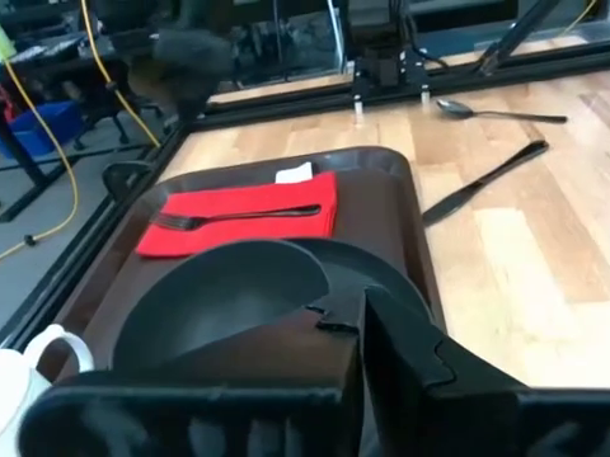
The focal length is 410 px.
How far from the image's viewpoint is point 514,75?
0.62 meters

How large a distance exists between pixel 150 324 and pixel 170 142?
45.3 centimetres

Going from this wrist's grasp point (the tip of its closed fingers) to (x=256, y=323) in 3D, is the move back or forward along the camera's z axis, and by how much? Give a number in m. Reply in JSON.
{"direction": "forward", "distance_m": 0.204}

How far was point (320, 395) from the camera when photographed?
0.114 feet

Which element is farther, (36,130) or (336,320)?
(36,130)

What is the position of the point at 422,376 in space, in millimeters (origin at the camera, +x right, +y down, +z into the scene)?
(18, 22, 61)

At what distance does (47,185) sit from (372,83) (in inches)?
108.79

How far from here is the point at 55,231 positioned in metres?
2.27

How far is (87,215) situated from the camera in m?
2.33

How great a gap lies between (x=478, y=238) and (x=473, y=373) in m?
0.35

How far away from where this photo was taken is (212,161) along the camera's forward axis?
62.7cm

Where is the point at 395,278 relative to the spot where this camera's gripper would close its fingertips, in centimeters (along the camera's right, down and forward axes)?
(5.7, 2.0, 21.5)

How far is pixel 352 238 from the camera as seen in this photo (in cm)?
42.2

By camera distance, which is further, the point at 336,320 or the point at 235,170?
the point at 235,170

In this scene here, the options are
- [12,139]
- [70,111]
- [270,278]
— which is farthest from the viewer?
[70,111]

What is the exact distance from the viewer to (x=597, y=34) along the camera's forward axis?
2.158 ft

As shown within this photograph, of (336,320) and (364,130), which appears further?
(364,130)

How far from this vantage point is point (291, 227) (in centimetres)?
44.3

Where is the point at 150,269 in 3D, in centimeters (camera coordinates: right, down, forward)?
(-16.6, 4.5, 45.2)

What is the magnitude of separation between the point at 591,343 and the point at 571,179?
0.690 feet

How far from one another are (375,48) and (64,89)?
343.8 cm

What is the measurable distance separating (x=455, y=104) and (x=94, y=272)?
1.678ft

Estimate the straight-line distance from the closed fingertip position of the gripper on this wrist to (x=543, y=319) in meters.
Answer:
0.26

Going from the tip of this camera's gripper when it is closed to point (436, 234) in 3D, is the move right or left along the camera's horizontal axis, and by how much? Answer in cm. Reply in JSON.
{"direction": "right", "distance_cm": 11.5}

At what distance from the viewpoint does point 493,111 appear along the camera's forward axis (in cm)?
56.9

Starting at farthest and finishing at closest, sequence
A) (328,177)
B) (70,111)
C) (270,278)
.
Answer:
(70,111)
(328,177)
(270,278)

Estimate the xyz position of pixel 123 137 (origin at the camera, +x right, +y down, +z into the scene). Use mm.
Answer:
(-1345, -676, 3127)
